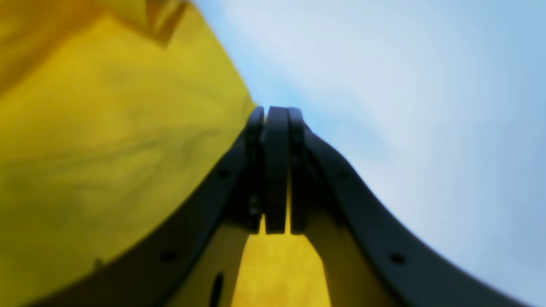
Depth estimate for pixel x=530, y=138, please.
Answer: 16.2 cm
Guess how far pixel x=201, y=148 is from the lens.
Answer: 13.6 cm
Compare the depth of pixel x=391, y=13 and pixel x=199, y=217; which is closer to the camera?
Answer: pixel x=199, y=217
